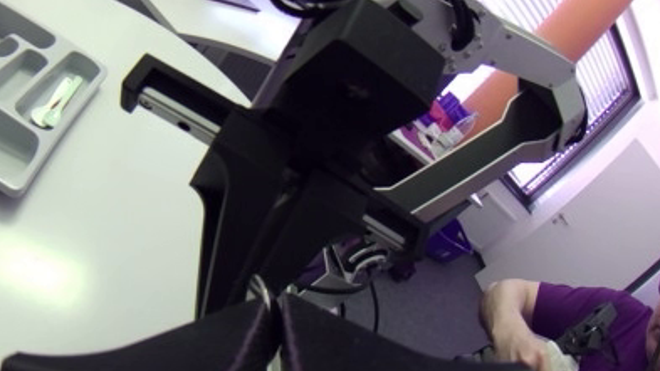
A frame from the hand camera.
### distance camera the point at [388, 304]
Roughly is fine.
The camera is 199 cm from the point at [388, 304].

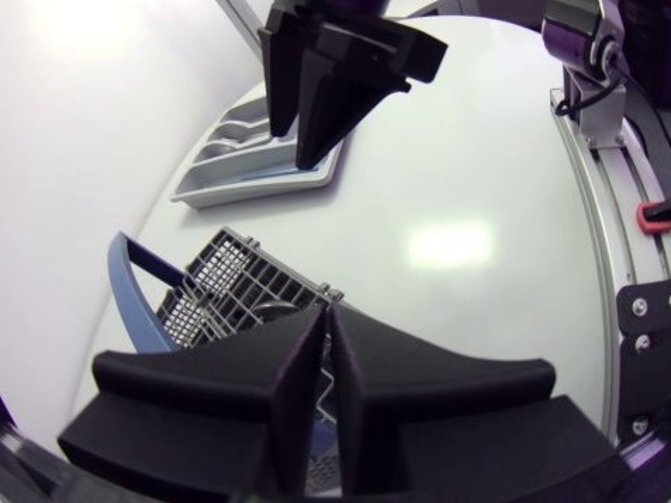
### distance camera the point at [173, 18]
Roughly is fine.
The camera is 74 cm from the point at [173, 18].

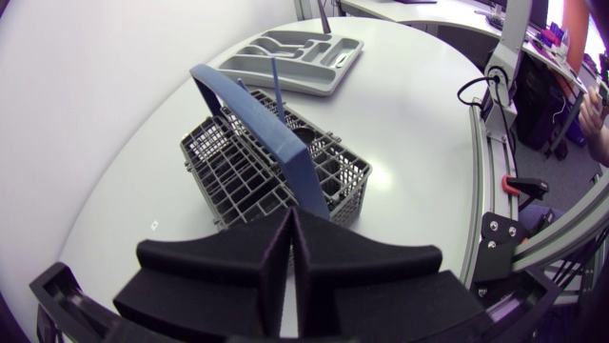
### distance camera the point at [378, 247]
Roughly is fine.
The camera is 5 cm from the point at [378, 247].

